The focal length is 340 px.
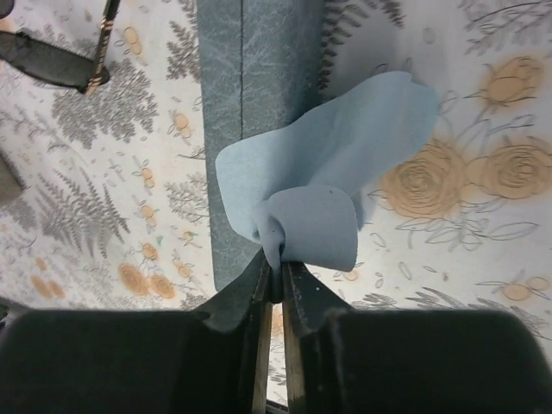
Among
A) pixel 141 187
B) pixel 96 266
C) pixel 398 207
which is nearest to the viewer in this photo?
pixel 398 207

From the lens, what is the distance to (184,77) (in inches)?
8.19

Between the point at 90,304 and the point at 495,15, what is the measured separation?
1.527 feet

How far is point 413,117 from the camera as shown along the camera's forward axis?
158 mm

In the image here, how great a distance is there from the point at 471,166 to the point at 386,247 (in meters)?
0.07

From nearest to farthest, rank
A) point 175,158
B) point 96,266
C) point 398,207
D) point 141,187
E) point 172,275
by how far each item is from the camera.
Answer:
point 398,207, point 175,158, point 141,187, point 172,275, point 96,266

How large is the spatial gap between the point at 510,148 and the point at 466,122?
22 millimetres

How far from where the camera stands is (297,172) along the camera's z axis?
15.2 cm

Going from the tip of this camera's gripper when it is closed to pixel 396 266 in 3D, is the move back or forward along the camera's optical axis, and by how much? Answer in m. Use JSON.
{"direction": "forward", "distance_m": 0.051}

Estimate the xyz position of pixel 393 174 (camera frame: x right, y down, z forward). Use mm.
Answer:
(60, -19, 177)

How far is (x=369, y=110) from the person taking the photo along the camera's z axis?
0.15 m

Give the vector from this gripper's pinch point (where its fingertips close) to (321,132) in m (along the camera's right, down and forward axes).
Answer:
(0.021, -0.055, 0.004)

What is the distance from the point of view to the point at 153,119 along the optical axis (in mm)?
235

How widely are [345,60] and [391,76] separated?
2.5 centimetres

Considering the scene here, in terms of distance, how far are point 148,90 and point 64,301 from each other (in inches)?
14.06

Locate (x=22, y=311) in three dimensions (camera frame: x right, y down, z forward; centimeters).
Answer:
(-41.4, 16.3, 53.8)

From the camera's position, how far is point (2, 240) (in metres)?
0.45

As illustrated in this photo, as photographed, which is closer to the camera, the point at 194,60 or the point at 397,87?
the point at 397,87

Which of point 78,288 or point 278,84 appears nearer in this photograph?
point 278,84

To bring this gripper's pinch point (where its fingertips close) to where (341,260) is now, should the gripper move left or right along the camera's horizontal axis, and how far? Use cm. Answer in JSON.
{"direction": "right", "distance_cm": 2.6}

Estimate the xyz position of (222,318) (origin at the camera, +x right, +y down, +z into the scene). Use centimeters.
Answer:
(-1.2, 2.3, 7.1)

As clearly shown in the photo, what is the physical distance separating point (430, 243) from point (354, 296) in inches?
2.55

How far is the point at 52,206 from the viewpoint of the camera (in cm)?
34.9

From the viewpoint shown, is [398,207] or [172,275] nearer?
[398,207]

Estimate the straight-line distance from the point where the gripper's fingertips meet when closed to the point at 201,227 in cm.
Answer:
12.6

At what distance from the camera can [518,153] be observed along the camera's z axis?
149 millimetres

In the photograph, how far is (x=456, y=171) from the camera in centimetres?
16.3
